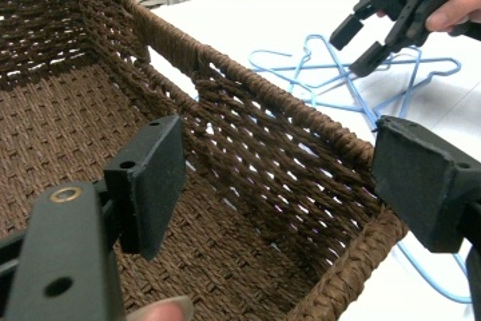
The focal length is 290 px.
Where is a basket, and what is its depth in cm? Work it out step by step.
Pixel: (285, 230)
Edge pixels: (191, 38), (191, 297)
Size in pixels = 297 - 38 = 259 px
True size ≈ 16.7 cm
Depth = focal length · true size / size in pixels = 290 · 16.7 / 259 = 18.7 cm
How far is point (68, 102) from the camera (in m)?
0.296
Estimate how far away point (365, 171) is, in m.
0.130
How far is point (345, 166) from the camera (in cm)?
13.8
